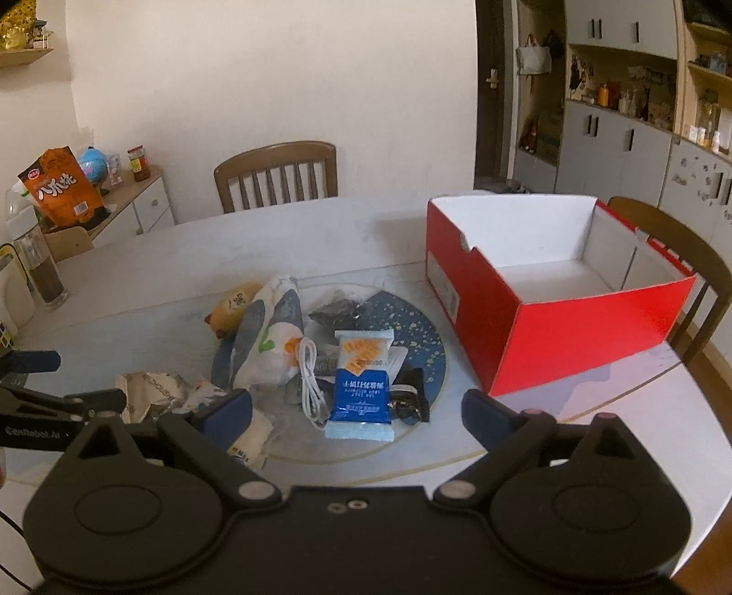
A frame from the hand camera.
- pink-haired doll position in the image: no pink-haired doll visible
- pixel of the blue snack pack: (364, 385)
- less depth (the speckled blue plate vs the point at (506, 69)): the speckled blue plate
